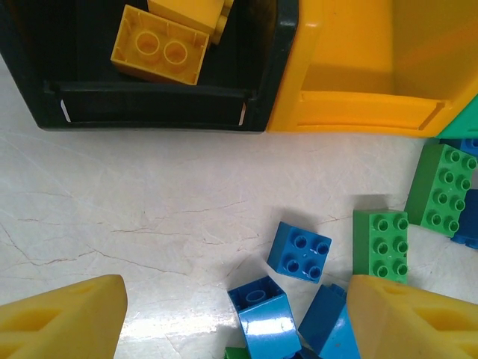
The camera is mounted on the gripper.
Left or right in the image: which way should the blue cube seen at (326,325) be moved to line up with the gripper?
left
Moving the long green brick seen at (442,179) toward the blue cube seen at (326,325): is that a move to the left or to the right in this view?
left
Do the gripper's fingertips sit within 10cm of the black bin seen at (57,43), measured in a straight line?
no
Horizontal position check: is the long green brick seen at (442,179) right or left of the blue brick seen at (297,256) in the image?
right
Which is it in the photo: is the long green brick seen at (442,179) up or down from the blue brick seen at (297,256)?
up
Should the gripper go down or up in the frame to widen its gap from the blue cube seen at (326,325)?
up
